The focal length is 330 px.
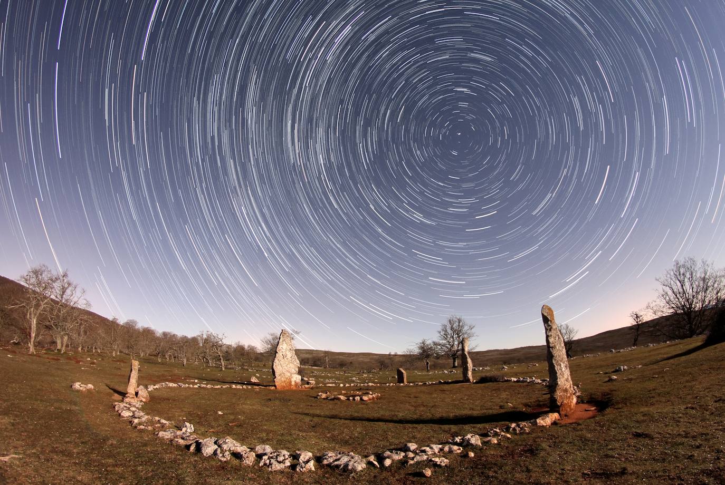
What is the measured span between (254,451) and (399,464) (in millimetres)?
6131

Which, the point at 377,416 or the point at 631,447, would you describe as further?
the point at 377,416

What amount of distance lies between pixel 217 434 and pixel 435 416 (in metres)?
13.3

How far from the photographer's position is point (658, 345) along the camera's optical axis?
156ft

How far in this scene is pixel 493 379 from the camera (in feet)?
124

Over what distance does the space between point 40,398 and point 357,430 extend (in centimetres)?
2122

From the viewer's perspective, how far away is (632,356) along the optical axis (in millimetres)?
39656

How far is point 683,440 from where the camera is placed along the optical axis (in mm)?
11711

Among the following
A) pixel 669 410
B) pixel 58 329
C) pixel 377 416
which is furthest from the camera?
pixel 58 329

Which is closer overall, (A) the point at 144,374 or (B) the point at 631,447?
(B) the point at 631,447

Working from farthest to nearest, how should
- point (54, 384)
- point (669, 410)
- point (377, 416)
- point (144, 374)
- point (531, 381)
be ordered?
point (144, 374) → point (531, 381) → point (54, 384) → point (377, 416) → point (669, 410)

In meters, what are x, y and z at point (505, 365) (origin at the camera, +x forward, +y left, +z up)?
(72.75, -31.48, -27.18)

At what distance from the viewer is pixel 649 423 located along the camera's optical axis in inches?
562

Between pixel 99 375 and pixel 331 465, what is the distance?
42.3 meters

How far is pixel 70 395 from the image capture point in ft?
80.0

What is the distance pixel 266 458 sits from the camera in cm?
1304

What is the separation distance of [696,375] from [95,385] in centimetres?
4825

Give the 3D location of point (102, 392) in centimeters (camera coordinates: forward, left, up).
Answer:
(2817, 2220, -1282)

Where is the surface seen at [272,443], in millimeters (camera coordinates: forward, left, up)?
(16078, 4386, -9788)

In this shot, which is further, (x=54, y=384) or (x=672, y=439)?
(x=54, y=384)

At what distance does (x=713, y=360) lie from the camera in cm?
2405

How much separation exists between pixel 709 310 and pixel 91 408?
98.6 metres

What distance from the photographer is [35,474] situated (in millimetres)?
10539
